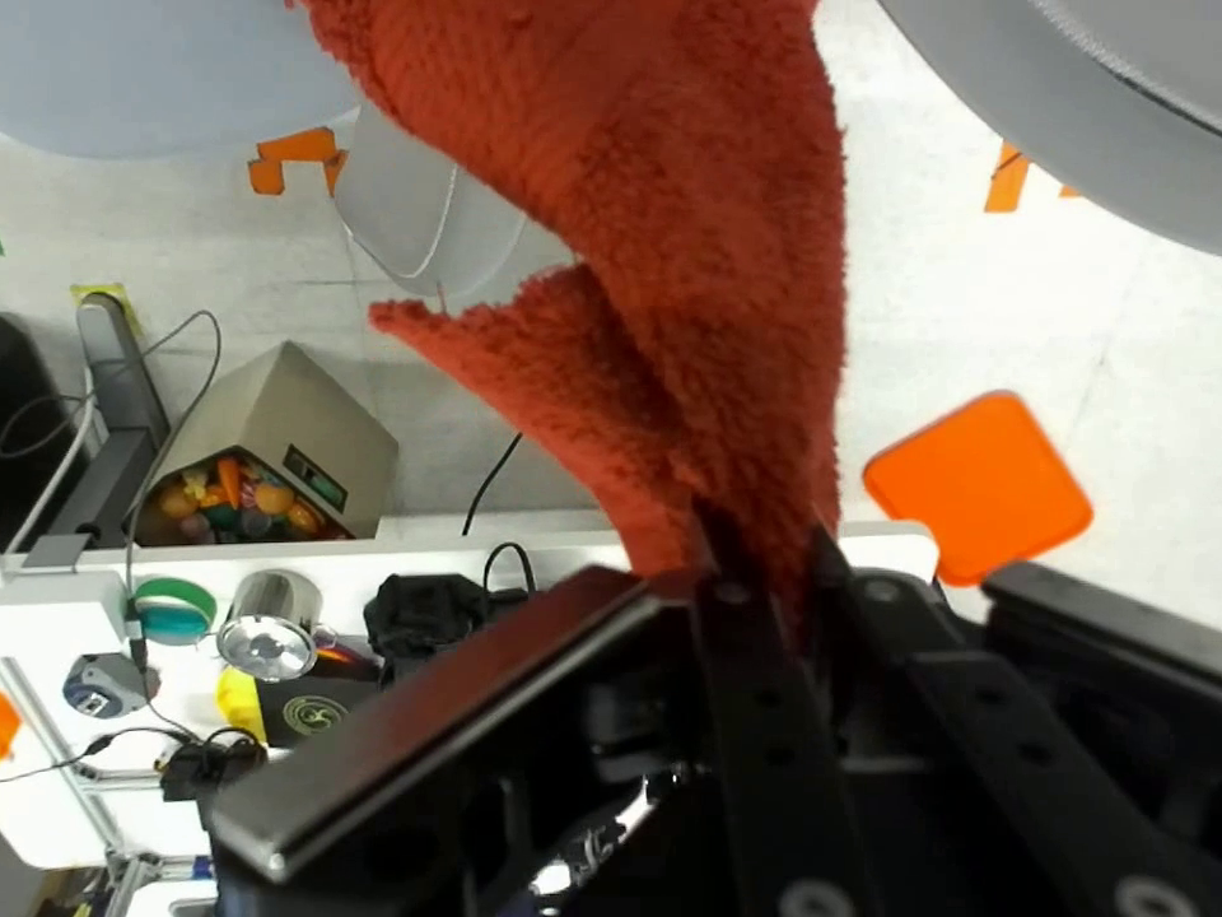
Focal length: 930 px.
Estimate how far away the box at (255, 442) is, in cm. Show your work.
Physical size ~ 34.6 cm
Edges: (170, 446), (394, 438)
Size in the image = sqrt((394 - 170)**2 + (446 - 438)**2) = 224 px
Distance = focal length * physical size / size in the image = 930 * 34.6 / 224 = 143.7 cm
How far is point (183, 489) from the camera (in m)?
1.432
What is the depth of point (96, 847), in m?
1.259
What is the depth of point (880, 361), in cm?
146.6
